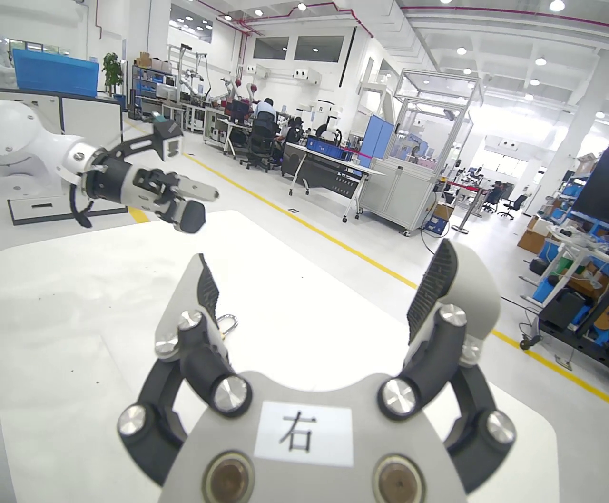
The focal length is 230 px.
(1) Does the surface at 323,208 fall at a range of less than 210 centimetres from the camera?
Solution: no
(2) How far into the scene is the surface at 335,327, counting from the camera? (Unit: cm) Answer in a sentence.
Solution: The surface at 335,327 has a depth from the camera of 46 centimetres.
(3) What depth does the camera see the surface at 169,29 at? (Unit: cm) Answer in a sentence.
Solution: Looking through the camera, the surface at 169,29 is about 502 centimetres away.
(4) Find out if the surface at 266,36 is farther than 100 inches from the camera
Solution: yes
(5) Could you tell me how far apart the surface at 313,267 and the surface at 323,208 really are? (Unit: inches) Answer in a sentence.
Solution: The Euclidean distance from the surface at 313,267 to the surface at 323,208 measures 107 inches.
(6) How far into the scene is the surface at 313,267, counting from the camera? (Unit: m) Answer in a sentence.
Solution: The distance from the camera to the surface at 313,267 is 0.63 metres.
